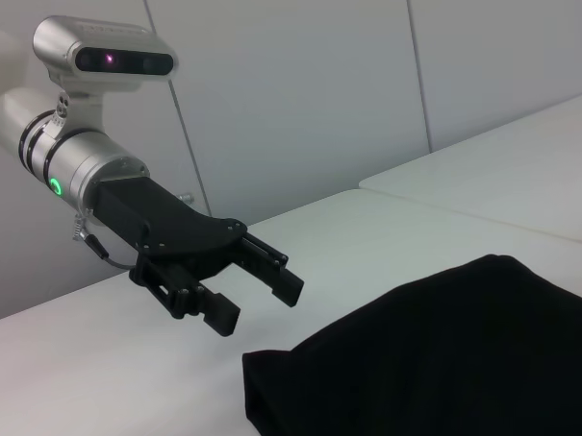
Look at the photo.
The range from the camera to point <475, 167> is 0.851 metres.
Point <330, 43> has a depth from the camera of 0.899 metres.
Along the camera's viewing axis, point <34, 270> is 0.809 metres out.
